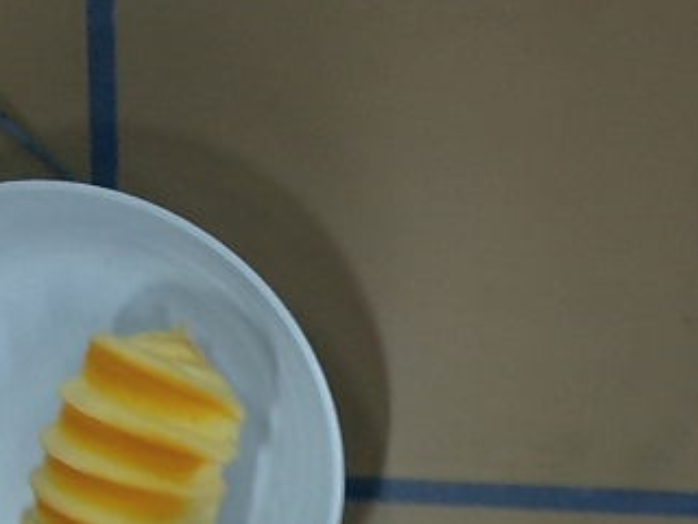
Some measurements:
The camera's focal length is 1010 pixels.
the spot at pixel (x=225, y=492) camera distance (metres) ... 0.38
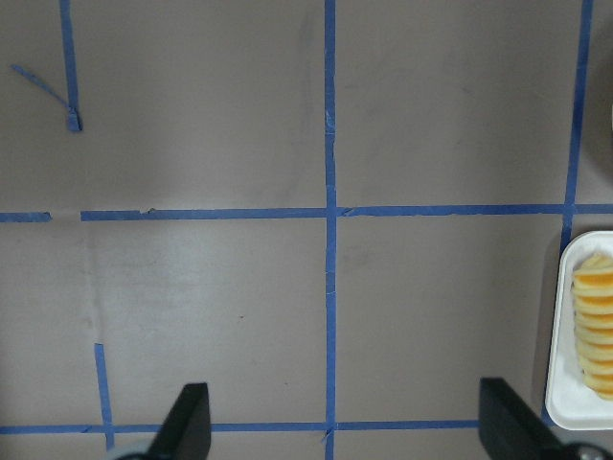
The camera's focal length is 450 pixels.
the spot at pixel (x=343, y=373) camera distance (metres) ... 0.48
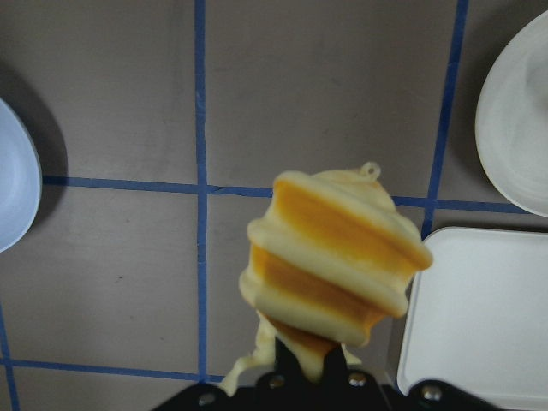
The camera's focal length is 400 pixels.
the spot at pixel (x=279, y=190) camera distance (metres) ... 0.14
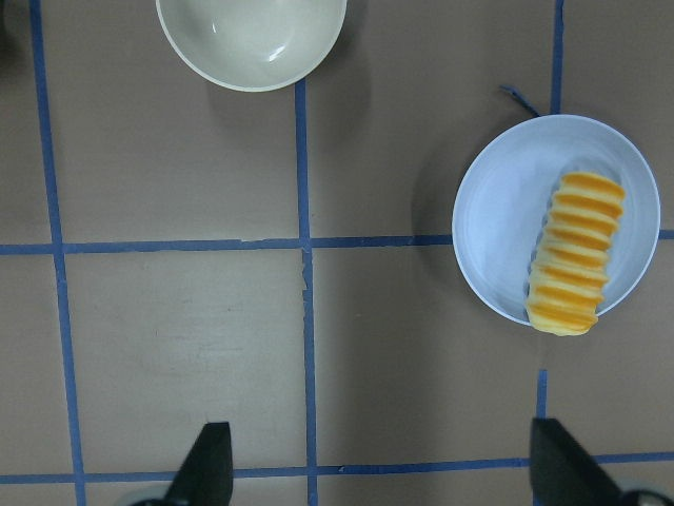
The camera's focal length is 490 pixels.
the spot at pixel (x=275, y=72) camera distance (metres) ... 0.43
